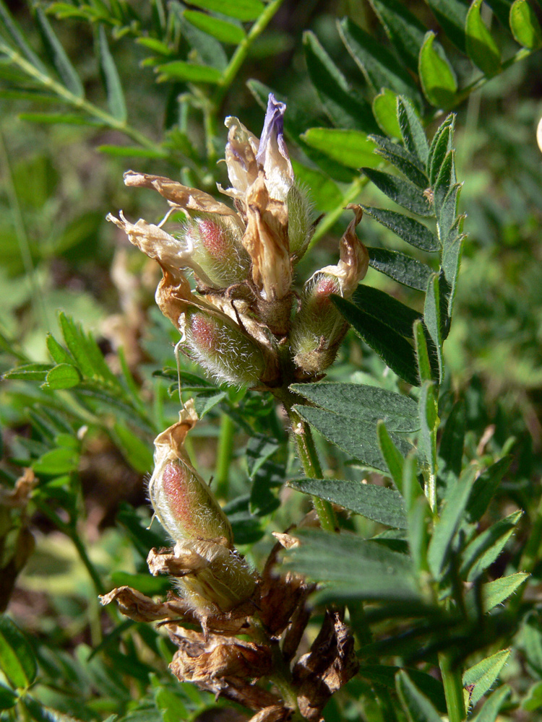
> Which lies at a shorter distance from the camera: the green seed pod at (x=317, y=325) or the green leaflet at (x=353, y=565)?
the green leaflet
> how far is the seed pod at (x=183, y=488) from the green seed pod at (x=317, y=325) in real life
2.5 cm
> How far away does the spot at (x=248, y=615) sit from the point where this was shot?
12.3 cm
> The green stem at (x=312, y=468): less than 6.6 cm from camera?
no
